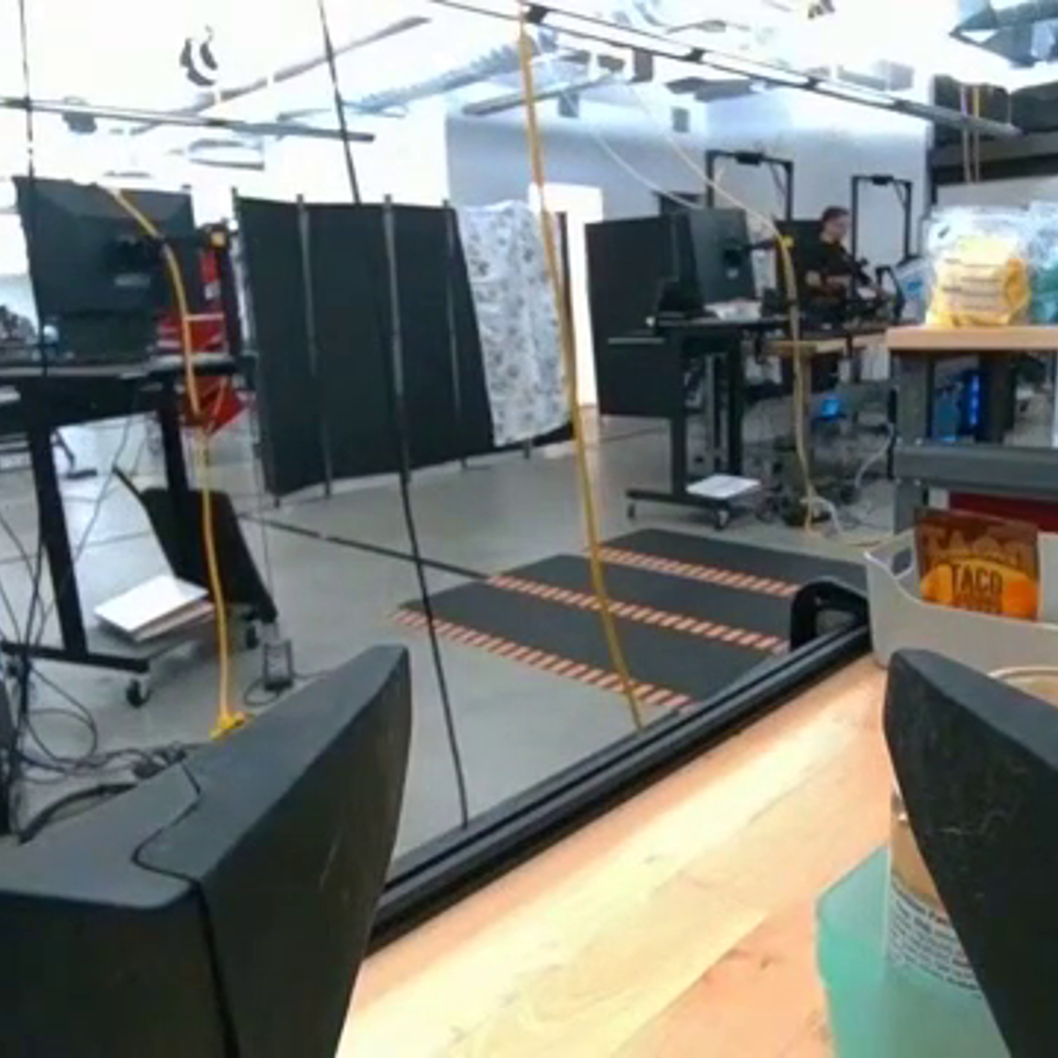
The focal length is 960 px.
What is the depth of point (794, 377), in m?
4.28
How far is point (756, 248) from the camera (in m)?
4.45
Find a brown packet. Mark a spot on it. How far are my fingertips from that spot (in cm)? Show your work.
Where the fingertips would meet: pixel (657, 705), depth: about 11.0 cm
Brown packet: pixel (977, 548), depth: about 60.9 cm
Forward = object depth - fingertip depth = 60.9 - 11.0 = 49.9 cm
Right of the fingertips: about 25.2 cm
Down from the fingertips: about -1.3 cm
Distance = sqrt(forward^2 + right^2 + down^2) = sqrt(49.9^2 + 25.2^2 + (-1.3)^2) = 55.9 cm
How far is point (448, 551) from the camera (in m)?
4.19
